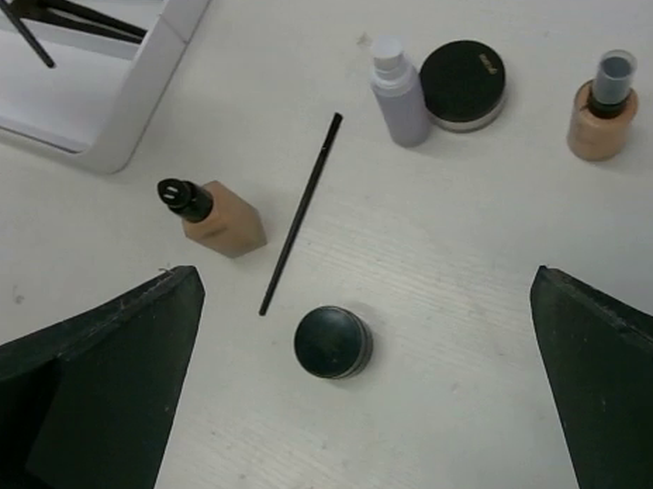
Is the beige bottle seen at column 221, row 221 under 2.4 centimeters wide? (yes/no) No
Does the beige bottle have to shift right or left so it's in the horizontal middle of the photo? Right
